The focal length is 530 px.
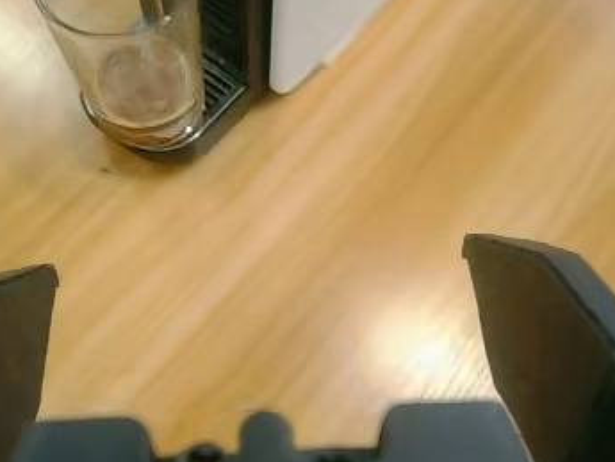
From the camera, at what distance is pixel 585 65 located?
1.299 ft

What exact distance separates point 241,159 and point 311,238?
2.67 inches

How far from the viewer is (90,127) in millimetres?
337

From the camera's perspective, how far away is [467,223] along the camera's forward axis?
1.090 feet

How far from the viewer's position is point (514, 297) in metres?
0.102

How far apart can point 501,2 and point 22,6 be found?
33.7 centimetres

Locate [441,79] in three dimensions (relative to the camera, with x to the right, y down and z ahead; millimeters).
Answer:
(88, -99, 379)

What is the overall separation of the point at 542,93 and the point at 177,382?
0.302 m

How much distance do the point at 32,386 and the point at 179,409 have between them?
181 millimetres

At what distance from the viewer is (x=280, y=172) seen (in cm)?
33.6

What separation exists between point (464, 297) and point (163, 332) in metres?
0.173

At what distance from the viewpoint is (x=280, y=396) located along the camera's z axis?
27.4 cm

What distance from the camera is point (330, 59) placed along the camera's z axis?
0.377m

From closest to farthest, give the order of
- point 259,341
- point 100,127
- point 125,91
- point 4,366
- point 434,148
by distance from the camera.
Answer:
point 4,366 < point 125,91 < point 259,341 < point 100,127 < point 434,148

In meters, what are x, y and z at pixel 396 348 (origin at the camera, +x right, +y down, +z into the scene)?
(0.049, 0.065, 0.293)

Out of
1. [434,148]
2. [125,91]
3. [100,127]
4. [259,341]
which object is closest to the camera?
[125,91]

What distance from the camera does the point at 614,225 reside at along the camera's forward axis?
34.1cm

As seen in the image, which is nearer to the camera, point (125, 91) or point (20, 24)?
point (125, 91)

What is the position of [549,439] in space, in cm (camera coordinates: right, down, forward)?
(4.0, 3.4, 8.7)

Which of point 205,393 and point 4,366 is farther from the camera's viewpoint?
point 205,393

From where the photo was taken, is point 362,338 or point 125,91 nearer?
point 125,91

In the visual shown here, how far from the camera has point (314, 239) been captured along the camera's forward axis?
0.317 metres

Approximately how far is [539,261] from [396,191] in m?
0.242
